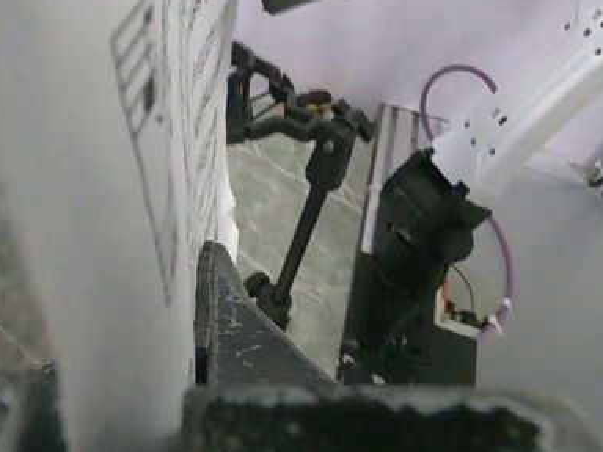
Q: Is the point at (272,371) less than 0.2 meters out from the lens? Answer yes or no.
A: yes
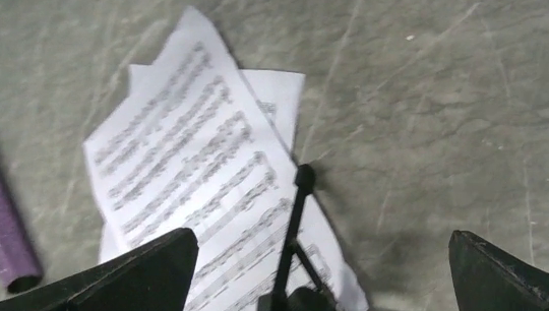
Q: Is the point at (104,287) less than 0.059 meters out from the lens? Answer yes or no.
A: no
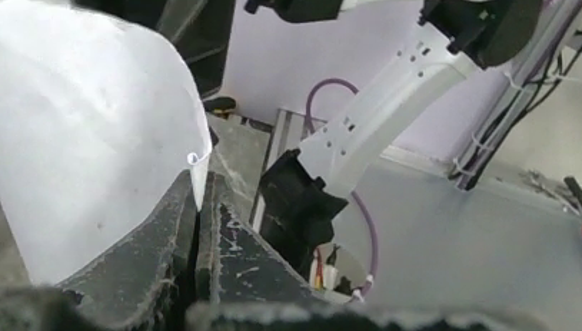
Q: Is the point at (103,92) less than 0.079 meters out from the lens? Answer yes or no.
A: no
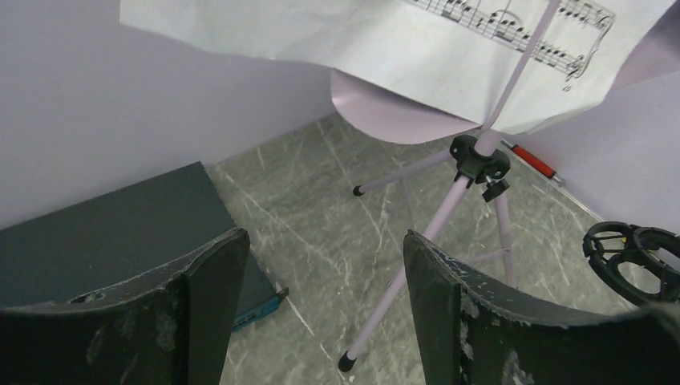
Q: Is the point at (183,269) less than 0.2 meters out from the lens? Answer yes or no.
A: yes
